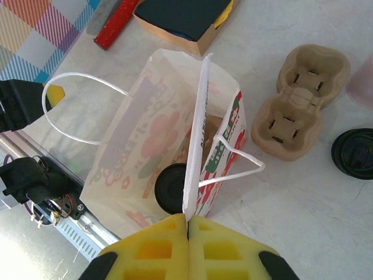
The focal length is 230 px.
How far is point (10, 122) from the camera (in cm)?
29.2
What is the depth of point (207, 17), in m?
0.542
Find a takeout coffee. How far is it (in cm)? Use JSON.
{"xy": [170, 196], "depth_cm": 38.8}
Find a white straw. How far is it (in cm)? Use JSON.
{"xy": [197, 128], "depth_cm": 11.2}
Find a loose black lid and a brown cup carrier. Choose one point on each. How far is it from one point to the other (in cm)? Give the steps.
Loose black lid: at (356, 152), depth ≈ 41.5 cm
Brown cup carrier: at (300, 99), depth ≈ 40.1 cm
Gap across the image ≈ 14.5 cm
Depth gap = 41.5 - 40.1 = 1.4 cm
Straight-line distance = √(gap across the image² + depth gap²) = √(14.5² + 1.4²) = 14.6 cm
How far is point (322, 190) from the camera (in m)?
0.440
